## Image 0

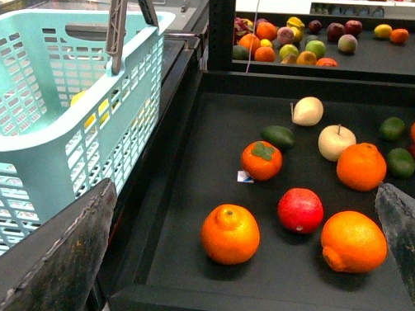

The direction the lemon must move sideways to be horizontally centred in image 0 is left.
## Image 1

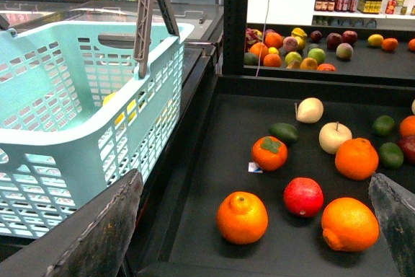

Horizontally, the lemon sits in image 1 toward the right.
